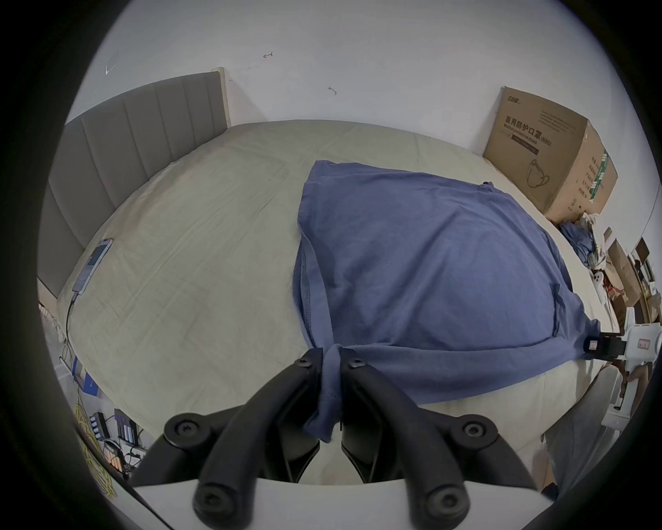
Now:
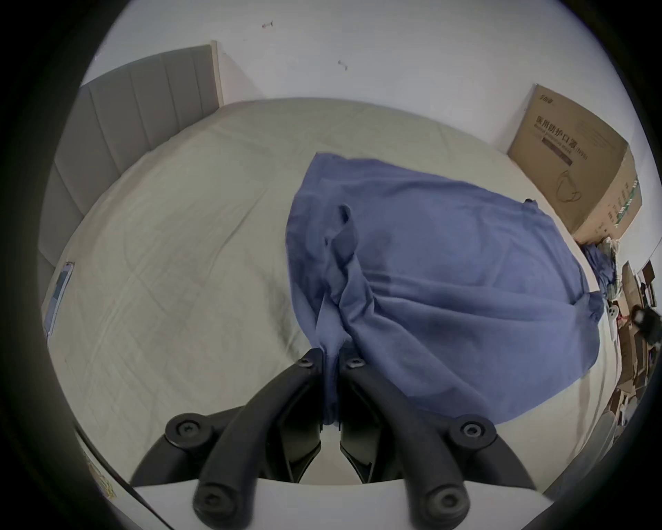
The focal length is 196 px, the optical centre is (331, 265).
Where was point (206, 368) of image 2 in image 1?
[250, 269]
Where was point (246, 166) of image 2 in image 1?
[266, 170]
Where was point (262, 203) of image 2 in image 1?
[282, 190]
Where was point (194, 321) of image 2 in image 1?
[243, 247]
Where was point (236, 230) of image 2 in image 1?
[267, 204]
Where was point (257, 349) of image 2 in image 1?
[285, 255]
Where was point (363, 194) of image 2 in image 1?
[347, 183]
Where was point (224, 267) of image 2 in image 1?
[261, 221]
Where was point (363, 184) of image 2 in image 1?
[347, 178]
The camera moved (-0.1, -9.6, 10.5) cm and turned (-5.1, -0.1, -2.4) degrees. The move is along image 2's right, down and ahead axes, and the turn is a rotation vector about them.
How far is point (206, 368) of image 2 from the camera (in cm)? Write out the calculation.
Same point in image 1: (250, 269)
Lens distortion: too large to triangulate
Depth ≈ 11.4 cm
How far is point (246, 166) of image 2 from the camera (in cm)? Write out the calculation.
Same point in image 1: (266, 170)
Lens distortion: too large to triangulate
Depth ≈ 26.1 cm
